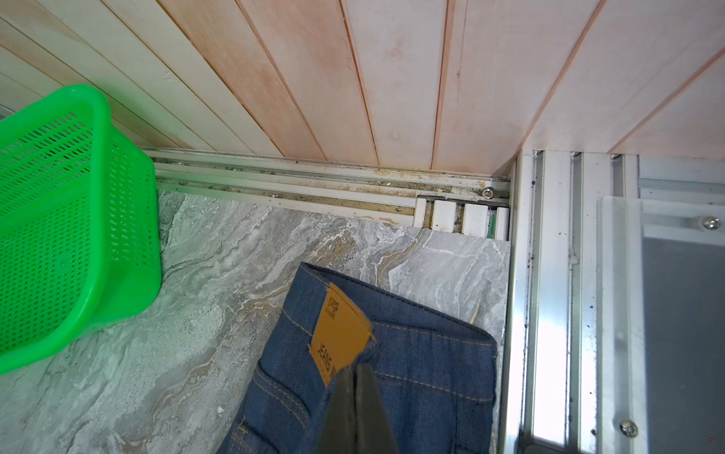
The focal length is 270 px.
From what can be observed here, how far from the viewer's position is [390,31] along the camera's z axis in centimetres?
17.9

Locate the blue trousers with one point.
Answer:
(436, 367)

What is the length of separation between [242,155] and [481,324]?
35.9cm

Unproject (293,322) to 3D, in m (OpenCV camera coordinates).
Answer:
(-0.069, 0.086, 0.265)

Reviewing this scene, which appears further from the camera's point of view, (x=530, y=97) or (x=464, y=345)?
(x=464, y=345)

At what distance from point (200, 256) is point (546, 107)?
366mm

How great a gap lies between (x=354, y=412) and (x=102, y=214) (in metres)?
0.29

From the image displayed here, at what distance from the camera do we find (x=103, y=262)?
0.23m

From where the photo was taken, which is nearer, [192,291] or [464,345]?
[464,345]

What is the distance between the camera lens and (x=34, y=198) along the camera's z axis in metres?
0.38

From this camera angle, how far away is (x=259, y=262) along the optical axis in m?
0.30

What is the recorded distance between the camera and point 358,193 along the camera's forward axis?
12.49 inches

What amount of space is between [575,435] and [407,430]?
0.12m

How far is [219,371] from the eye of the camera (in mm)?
276

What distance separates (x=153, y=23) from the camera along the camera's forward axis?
0.681ft

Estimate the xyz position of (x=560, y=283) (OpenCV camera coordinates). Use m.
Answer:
(0.163, 0.044, 0.231)

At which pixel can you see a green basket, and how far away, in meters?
[62, 222], 0.381 meters

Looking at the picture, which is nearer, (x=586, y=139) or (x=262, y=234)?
(x=586, y=139)

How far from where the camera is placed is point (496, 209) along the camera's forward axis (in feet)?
0.91
